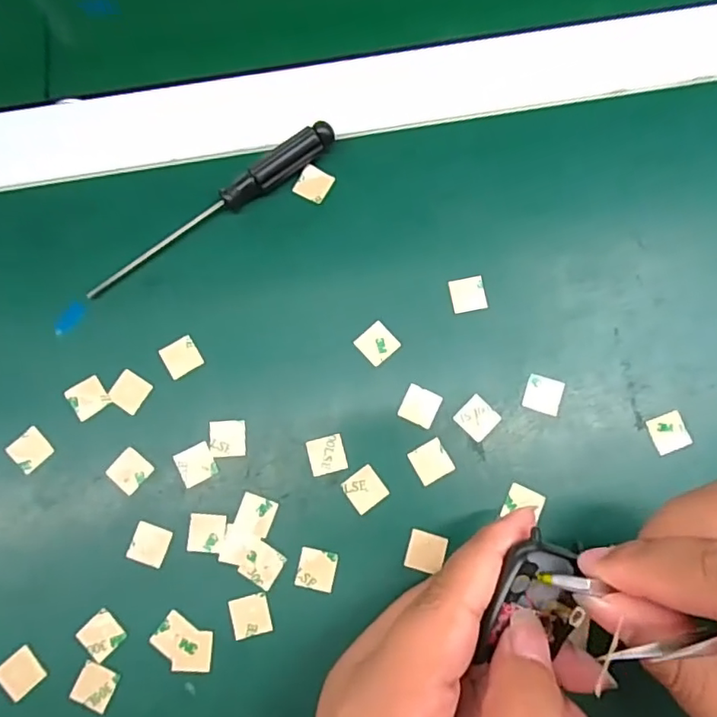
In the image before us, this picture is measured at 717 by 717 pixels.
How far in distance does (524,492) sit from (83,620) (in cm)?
19.1

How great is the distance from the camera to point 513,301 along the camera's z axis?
0.853 ft

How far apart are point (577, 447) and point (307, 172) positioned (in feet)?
0.578

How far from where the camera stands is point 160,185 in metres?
0.273

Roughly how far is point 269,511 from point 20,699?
12.2 cm

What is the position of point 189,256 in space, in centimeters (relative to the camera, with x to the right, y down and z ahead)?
(-7.9, -4.8, 26.7)

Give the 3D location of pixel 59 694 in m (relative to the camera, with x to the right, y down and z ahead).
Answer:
(-0.120, 0.135, 0.233)

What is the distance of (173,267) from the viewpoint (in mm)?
266

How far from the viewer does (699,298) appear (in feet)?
0.856

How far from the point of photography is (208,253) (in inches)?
10.52

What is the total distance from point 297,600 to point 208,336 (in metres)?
0.120

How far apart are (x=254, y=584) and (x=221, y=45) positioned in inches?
14.94

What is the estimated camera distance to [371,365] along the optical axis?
0.256m

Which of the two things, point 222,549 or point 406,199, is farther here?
point 406,199

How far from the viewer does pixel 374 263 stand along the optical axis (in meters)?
0.267

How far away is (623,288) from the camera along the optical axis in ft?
0.858

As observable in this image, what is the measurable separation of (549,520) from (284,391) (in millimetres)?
127

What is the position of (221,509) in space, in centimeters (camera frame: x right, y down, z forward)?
(-5.8, 6.4, 24.5)

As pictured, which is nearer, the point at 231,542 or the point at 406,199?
the point at 231,542

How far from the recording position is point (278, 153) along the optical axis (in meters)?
0.261
